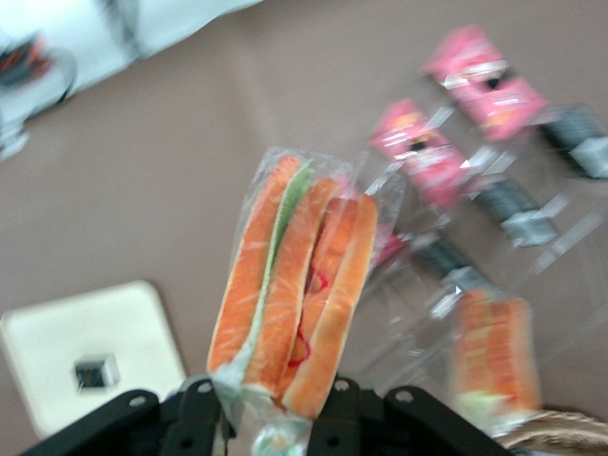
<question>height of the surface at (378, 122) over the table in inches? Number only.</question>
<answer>0.0</answer>
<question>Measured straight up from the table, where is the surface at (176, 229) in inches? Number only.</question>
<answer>0.0</answer>
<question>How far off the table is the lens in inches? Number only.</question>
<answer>20.4</answer>
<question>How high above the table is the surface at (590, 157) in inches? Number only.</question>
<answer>5.6</answer>
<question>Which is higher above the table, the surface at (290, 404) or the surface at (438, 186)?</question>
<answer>surface at (290, 404)</answer>
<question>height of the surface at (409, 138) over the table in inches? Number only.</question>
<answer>2.7</answer>
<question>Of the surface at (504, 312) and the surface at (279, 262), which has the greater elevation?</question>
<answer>surface at (279, 262)</answer>
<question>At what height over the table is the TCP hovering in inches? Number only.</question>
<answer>15.1</answer>
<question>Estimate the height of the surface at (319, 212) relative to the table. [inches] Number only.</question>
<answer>14.9</answer>
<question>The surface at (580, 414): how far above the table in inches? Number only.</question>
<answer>0.6</answer>
